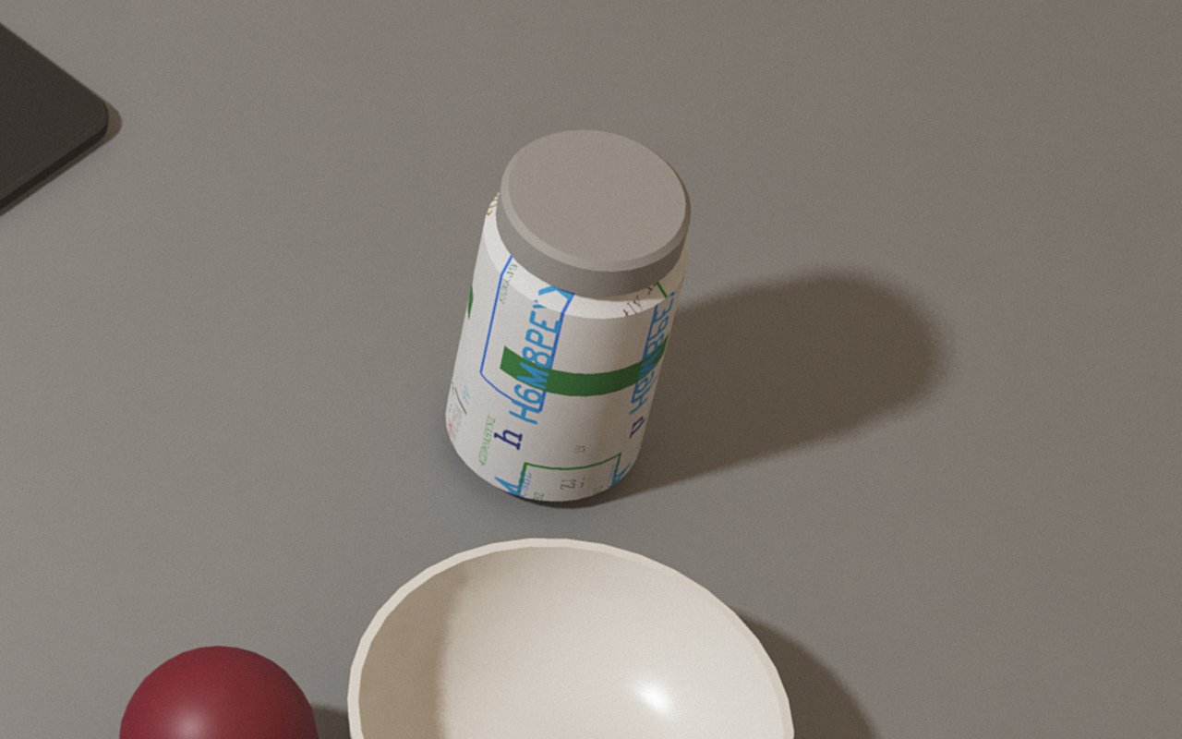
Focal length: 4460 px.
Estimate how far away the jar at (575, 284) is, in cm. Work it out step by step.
Real size ≈ 11.9 cm
Opposite edges: (522, 496), (613, 134)
Size in the image = √((613 - 522)² + (496 - 134)²) = 373 px
Distance from the camera = focal length · real size / size in the image = 4460 · 11.9 / 373 = 142.3 cm
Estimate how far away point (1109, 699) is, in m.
1.365
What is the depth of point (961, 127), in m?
1.519
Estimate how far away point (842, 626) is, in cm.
136.7
